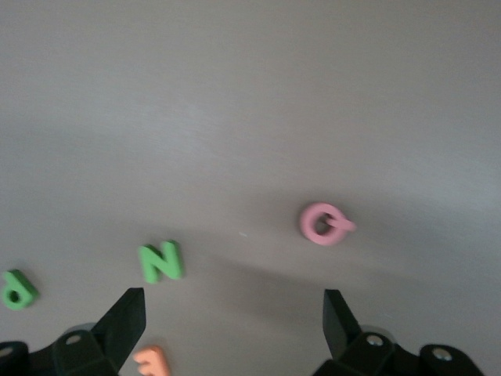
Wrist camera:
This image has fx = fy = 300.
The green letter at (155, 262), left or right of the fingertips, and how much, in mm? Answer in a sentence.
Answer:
Lining my fingers up with the green letter at (155, 262) takes a sideways move of 71 millimeters left.
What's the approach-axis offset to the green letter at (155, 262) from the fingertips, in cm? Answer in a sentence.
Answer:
To be level with the green letter at (155, 262), the gripper must still advance 8.6 centimeters.
